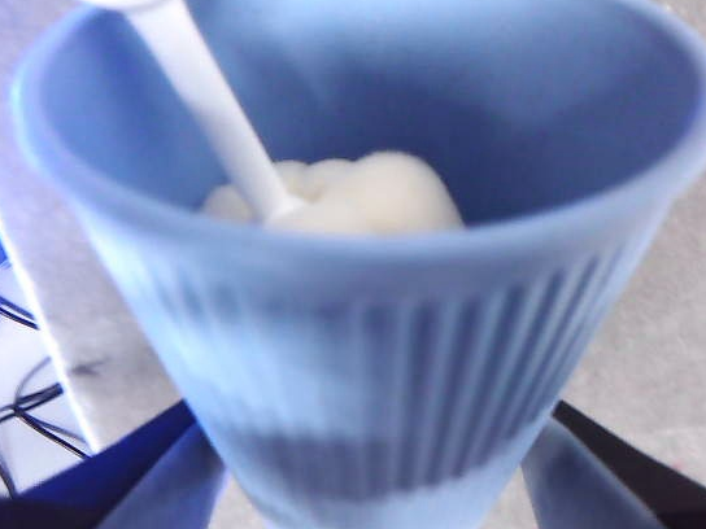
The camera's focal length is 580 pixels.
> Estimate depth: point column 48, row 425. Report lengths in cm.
About 97.5 cm from the camera.
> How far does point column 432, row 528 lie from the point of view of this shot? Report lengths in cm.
The depth is 9.1 cm.
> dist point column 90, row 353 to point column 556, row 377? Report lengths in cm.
Around 14.4 cm.
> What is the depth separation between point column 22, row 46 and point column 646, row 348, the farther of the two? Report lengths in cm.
I'd say 11.9 cm.
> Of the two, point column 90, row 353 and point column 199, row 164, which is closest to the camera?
That would be point column 199, row 164.
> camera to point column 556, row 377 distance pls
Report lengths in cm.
Roughly 7.1 cm from the viewpoint.
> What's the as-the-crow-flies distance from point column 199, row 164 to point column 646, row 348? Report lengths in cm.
Looks like 23.3 cm.
